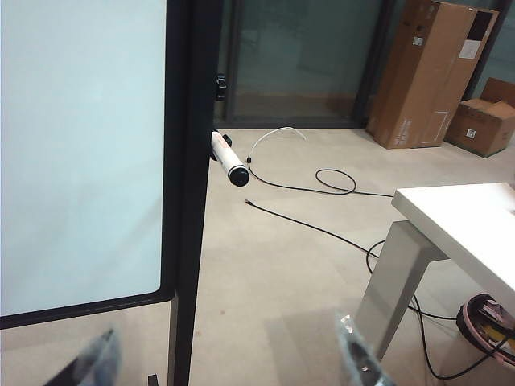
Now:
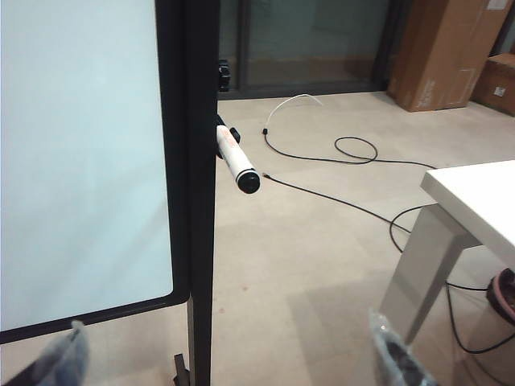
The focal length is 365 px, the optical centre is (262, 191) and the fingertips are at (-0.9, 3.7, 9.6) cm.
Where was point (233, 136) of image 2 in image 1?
[226, 141]
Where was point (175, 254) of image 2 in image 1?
[165, 251]
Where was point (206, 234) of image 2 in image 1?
[195, 234]
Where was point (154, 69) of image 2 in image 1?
[161, 70]
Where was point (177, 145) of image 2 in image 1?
[175, 146]
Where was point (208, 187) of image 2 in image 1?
[200, 188]
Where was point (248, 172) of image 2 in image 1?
[239, 167]
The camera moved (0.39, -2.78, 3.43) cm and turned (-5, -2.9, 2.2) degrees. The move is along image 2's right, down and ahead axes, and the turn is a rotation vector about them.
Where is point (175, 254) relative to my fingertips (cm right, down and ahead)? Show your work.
Same point in image 1: (165, 251)
Lens distortion: small
With the camera's turn undone = (165, 251) rotated by (5, 2.9, -2.2) degrees = (187, 221)
Shift in y = 221 - 254 = -33 px
Pixels from centre = 221 - 191 = 30 px
Depth = (focal length · move down - pixels from centre · move ahead) / shift = (365 · (-2.78) - 30 · 3.43) / (-33) = (-1014.7 - 102.9) / (-33) = -1117.6 / (-33) = 33.9 cm
Right of the camera = (x - centre x) · depth / focal length = (175 - 262) · 33.9 / 365 = -8.1 cm
Down from the camera = (y - centre y) · depth / focal length = (254 - 191) · 33.9 / 365 = 5.9 cm
Offset = (right, down, depth) - fingertips = (-8.1, 5.9, 33.9) - (-0.9, 3.7, 9.6) = (-7.2, 2.2, 24.3) cm
Would the fingertips close on that exact spot? no
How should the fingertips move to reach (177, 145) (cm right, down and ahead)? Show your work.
Same point in image 1: (175, 146)
Lens distortion: small
With the camera's turn undone = (175, 146) rotated by (5, 2.9, -2.2) degrees = (191, 117)
Shift in y = 117 - 145 = -28 px
Pixels from centre = 117 - 191 = -74 px
Depth = (focal length · move down - pixels from centre · move ahead) / shift = (365 · (-2.78) - (-74) · 3.43) / (-28) = (-1014.7 - (-253.82)) / (-28) = -760.88 / (-28) = 27.2 cm
Right of the camera = (x - centre x) · depth / focal length = (177 - 262) · 27.2 / 365 = -6.3 cm
Down from the camera = (y - centre y) · depth / focal length = (145 - 191) · 27.2 / 365 = -3.4 cm
Offset = (right, down, depth) - fingertips = (-6.3, -3.4, 27.2) - (-0.9, 3.7, 9.6) = (-5.4, -7.1, 17.6) cm
Would the fingertips close on that exact spot? no
